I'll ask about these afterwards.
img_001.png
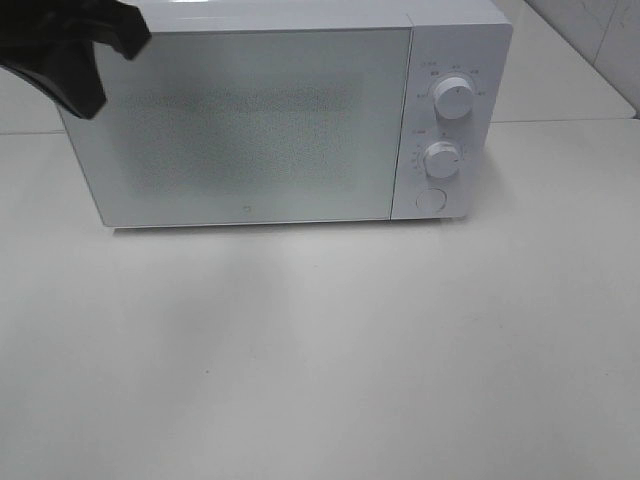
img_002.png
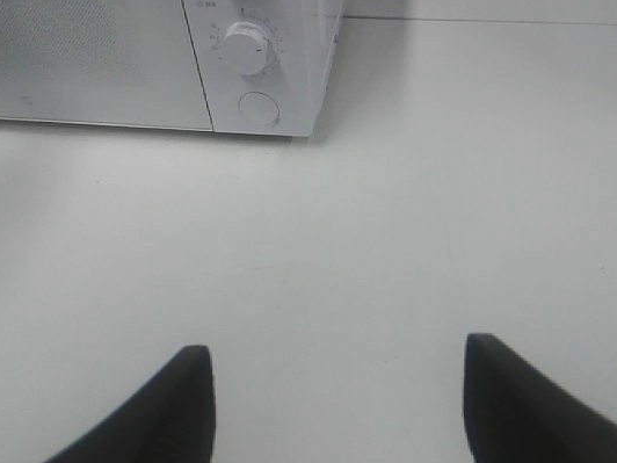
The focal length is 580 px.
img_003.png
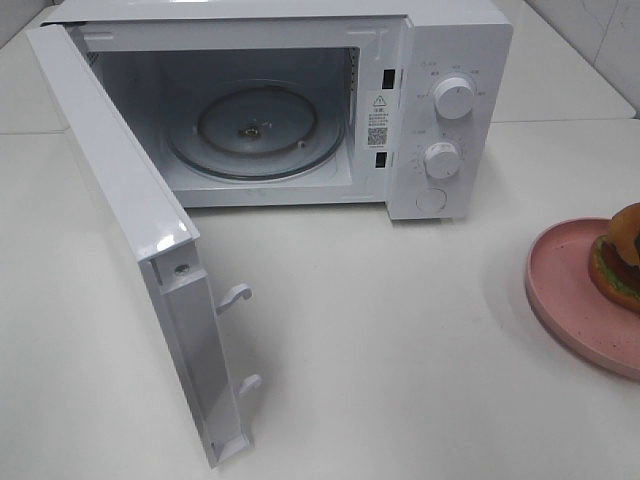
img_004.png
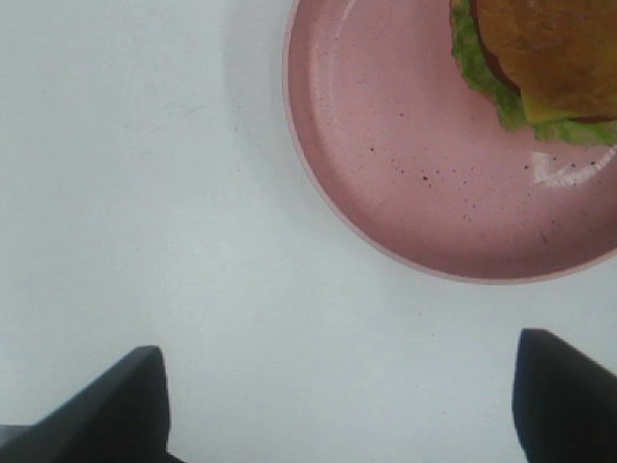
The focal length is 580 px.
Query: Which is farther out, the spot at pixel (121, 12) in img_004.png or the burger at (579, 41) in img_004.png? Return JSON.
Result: {"answer": "spot at pixel (121, 12) in img_004.png"}
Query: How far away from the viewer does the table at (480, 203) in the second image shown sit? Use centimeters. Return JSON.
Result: {"answer_cm": 48.5}
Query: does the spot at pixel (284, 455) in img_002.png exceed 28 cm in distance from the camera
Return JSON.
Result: {"answer": true}
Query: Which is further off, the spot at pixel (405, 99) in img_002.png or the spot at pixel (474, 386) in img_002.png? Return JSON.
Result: {"answer": "spot at pixel (405, 99) in img_002.png"}
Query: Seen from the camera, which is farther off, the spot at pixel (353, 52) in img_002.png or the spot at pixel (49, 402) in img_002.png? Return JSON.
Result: {"answer": "spot at pixel (353, 52) in img_002.png"}
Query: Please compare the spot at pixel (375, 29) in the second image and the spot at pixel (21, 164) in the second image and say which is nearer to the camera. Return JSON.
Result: {"answer": "spot at pixel (21, 164) in the second image"}
